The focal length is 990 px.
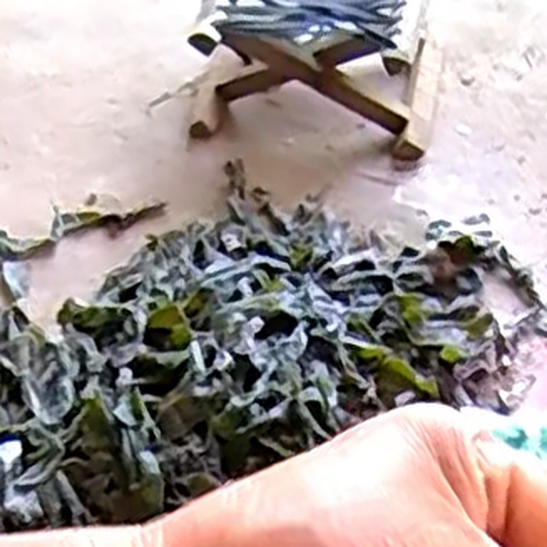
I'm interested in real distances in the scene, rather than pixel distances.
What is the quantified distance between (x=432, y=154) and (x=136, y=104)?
351 mm

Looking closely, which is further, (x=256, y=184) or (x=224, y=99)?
(x=224, y=99)

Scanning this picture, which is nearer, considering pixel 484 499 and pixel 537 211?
pixel 484 499

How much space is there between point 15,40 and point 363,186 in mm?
508

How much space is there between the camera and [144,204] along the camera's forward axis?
102.3 cm

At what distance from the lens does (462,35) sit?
4.085 feet

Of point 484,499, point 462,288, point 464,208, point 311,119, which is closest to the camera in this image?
point 484,499

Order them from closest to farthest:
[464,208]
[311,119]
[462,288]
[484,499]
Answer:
1. [484,499]
2. [462,288]
3. [464,208]
4. [311,119]

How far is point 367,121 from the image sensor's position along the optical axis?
1.111 metres

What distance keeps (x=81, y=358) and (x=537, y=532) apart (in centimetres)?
67.1

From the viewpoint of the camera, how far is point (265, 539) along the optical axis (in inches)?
7.61

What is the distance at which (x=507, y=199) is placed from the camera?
3.369 feet

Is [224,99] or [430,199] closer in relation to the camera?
[430,199]

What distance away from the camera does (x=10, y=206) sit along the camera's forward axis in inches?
40.74

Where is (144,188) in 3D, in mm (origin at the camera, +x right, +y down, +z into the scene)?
(-135, -89, 1050)

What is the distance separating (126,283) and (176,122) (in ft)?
0.913

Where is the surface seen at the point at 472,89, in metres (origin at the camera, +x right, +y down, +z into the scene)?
(0.233, -0.215, 1.164)

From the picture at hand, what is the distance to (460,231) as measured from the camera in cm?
95.6

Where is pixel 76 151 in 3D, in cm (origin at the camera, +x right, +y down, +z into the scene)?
(-21.4, -13.2, 109.0)

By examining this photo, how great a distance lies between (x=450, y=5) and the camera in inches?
51.15

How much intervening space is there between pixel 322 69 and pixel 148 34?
279 mm

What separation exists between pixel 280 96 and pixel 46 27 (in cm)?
31.4

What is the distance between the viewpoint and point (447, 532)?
0.199 m
